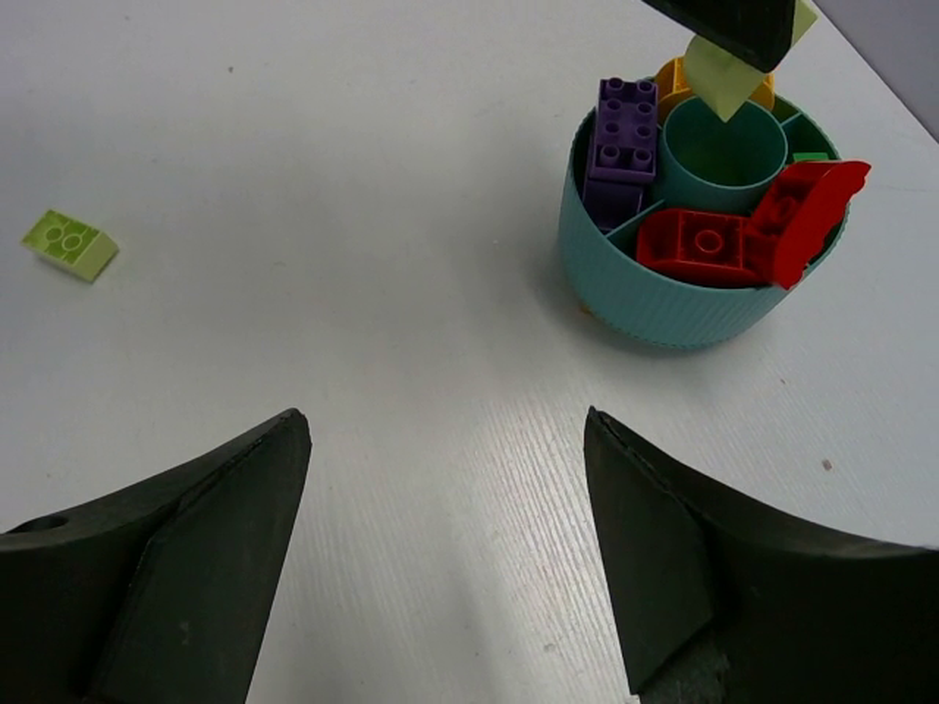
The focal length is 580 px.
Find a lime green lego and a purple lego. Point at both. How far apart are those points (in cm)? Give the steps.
Lime green lego: pixel (63, 241), depth ≈ 38.8 cm
Purple lego: pixel (624, 140), depth ≈ 29.4 cm
Gap in the image plane ≈ 35.8 cm
Depth gap = 38.8 − 29.4 = 9.4 cm
Straight-line distance = √(gap in the image plane² + depth gap²) = √(35.8² + 9.4²) = 37.0 cm
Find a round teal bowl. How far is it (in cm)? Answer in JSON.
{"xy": [663, 311], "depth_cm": 30.8}
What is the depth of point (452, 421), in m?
0.355
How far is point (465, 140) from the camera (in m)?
0.441
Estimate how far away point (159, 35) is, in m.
0.492
